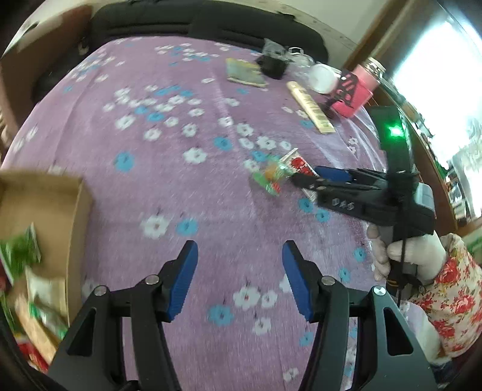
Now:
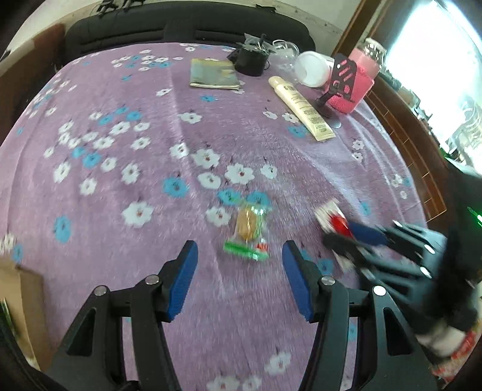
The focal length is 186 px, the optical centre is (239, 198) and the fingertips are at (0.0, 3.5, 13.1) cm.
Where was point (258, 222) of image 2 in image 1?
[279, 170]
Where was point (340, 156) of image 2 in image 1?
[338, 146]
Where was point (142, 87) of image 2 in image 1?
[189, 74]
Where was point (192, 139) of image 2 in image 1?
[234, 116]
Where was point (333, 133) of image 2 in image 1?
[333, 129]
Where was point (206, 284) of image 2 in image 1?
[241, 207]
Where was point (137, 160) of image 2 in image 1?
[194, 122]
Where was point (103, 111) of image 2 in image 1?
[158, 85]
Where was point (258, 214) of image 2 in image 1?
[279, 166]
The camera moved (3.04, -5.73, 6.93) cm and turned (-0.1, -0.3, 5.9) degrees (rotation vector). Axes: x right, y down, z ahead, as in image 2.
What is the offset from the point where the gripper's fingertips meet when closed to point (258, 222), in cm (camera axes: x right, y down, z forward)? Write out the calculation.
Same point in image 1: (279, 170)
Lens distortion: small
With the camera's turn undone = (279, 170) rotated by (0.1, 0.3, -5.9) degrees = (277, 166)
Shift in y = 166 - 222 = -56 px
Pixels from centre = 166 - 198 = -32 px
Depth = (focal length × move down - pixels from centre × move ahead) / shift = (186 × (-5.73) - (-32) × 6.93) / (-56) = (-1065.78 - (-221.76)) / (-56) = -844.02 / (-56) = 15.1 cm
Right of the camera = (x - centre x) × depth / focal length = (258 - 239) × 15.1 / 186 = 1.5 cm
Down from the camera = (y - centre y) × depth / focal length = (222 - 198) × 15.1 / 186 = 1.9 cm
From the fingertips = (right, down, depth) - fingertips = (1.5, 1.9, 15.1) - (0.0, 3.5, 13.1) = (1.5, -1.6, 2.0) cm
Would closing now pinch that exact spot? no
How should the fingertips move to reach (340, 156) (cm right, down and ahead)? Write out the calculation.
Same point in image 1: (338, 146)
Lens distortion: too large to triangulate
Depth ≈ 24.2 cm
Right of the camera ≈ 15.1 cm
Down from the camera ≈ -6.3 cm
From the fingertips = (right, down, depth) - fingertips = (15.1, -6.3, 24.2) - (0.0, 3.5, 13.1) = (15.1, -9.8, 11.1) cm
Would closing now pinch that exact spot? no
